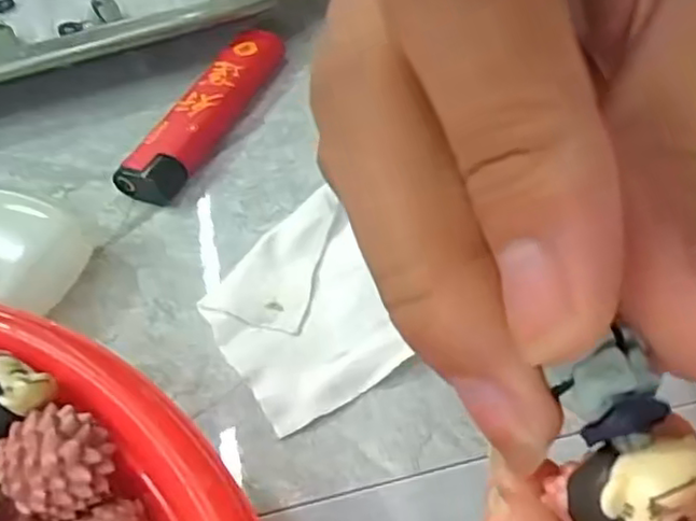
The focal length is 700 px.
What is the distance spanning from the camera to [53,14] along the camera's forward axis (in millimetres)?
278

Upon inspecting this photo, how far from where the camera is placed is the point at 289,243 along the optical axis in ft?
0.612

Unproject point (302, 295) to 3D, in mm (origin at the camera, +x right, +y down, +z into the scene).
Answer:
(-12, 9, 179)

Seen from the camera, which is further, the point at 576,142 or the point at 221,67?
the point at 221,67

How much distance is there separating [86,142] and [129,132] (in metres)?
0.014

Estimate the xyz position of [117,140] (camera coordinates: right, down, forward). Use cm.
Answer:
(-7.6, -4.0, 23.0)

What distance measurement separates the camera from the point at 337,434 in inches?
6.13

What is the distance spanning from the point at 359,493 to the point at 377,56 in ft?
0.325

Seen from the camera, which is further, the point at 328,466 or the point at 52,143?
the point at 52,143

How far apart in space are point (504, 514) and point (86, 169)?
18.8 centimetres

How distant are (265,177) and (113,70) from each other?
0.262 feet

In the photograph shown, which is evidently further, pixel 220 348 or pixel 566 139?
pixel 220 348

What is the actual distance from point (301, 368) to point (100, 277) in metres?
0.066

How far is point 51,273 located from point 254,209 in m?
0.058

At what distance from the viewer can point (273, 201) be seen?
205 millimetres

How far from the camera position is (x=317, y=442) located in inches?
6.10

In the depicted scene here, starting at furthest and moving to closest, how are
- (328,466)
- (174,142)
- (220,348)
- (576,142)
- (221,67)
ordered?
1. (221,67)
2. (174,142)
3. (220,348)
4. (328,466)
5. (576,142)

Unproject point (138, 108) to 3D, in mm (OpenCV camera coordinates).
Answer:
(-72, -52, 240)

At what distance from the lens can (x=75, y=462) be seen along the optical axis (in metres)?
0.124

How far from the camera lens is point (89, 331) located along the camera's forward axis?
18.0 cm

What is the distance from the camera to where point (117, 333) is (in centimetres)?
17.9

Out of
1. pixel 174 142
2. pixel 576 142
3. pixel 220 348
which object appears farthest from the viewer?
pixel 174 142

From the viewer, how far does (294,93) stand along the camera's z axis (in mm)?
238
